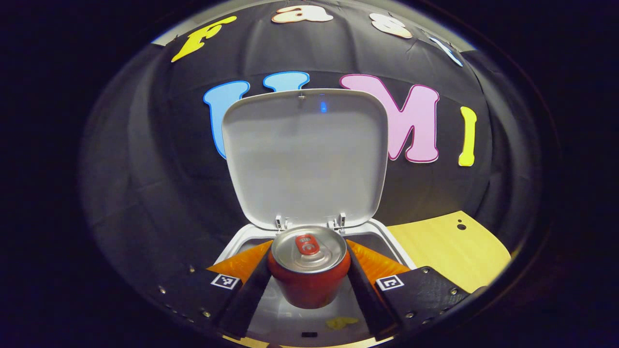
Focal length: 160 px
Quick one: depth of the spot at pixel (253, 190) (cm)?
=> About 18.3 centimeters
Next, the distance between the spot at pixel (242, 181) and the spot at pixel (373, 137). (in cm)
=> About 16.7 centimeters
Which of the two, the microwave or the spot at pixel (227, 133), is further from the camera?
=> Can't see any microwave
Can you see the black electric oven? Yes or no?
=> No
